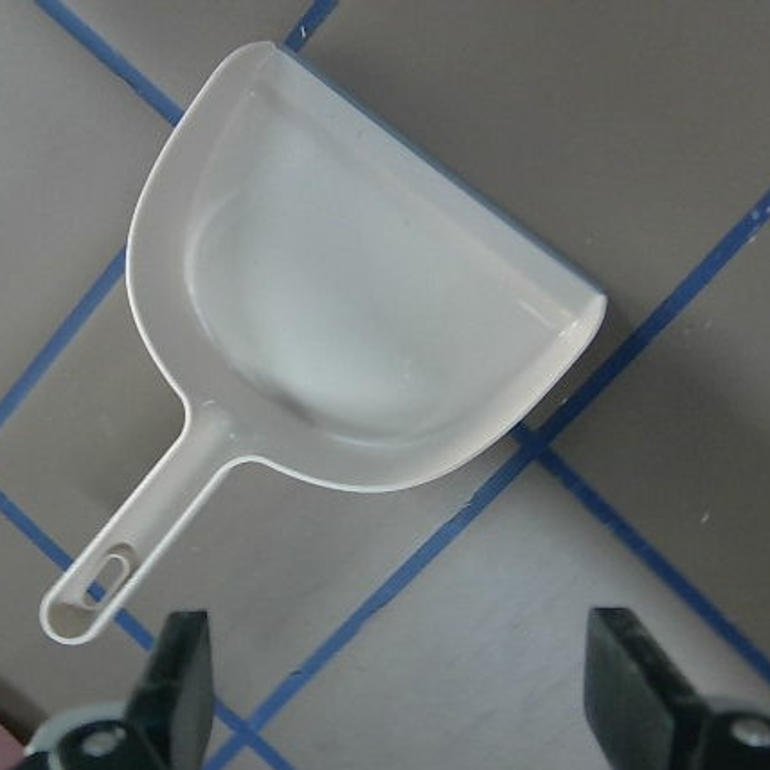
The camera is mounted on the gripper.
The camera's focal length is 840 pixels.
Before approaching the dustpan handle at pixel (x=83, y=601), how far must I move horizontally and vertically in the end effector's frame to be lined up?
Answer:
left by 14.4 cm / down by 9.8 cm
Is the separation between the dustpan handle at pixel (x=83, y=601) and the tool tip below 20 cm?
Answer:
no
